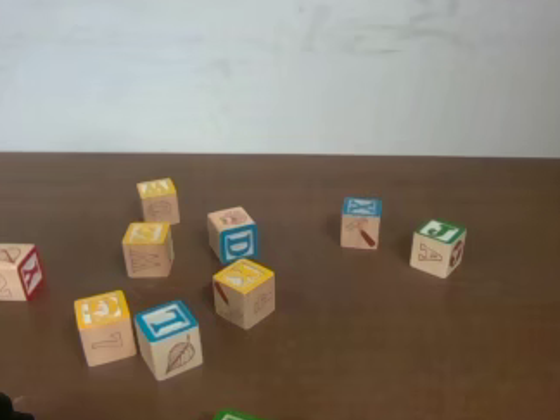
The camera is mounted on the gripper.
### Judging by the image, how wide do you think the cube at (242,284) is?
[1] 3.9 cm
[2] 7.7 cm
[1] 3.9 cm

### Give me the depth of the cube at (242,284).
[1] 36.4 cm
[2] 25.9 cm
[3] 51.1 cm
[4] 18.4 cm
[1] 36.4 cm

